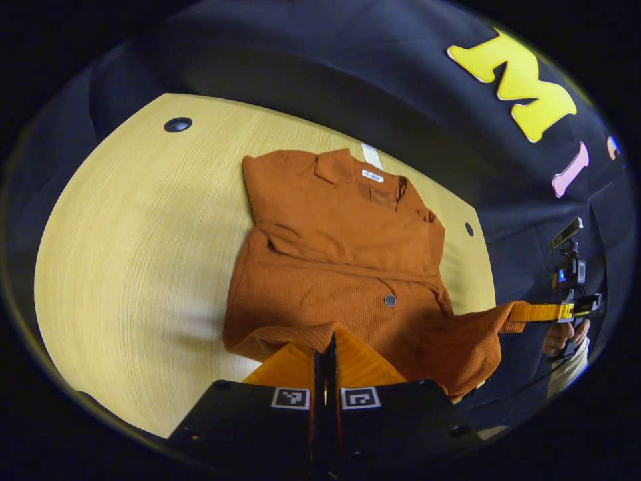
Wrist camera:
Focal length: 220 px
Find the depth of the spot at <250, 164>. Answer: about 29.3 centimetres
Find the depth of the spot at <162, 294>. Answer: about 20.5 centimetres
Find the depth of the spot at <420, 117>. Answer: about 32.1 centimetres
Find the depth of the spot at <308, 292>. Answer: about 26.4 centimetres
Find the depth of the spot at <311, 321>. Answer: about 25.0 centimetres
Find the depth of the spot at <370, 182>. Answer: about 39.2 centimetres
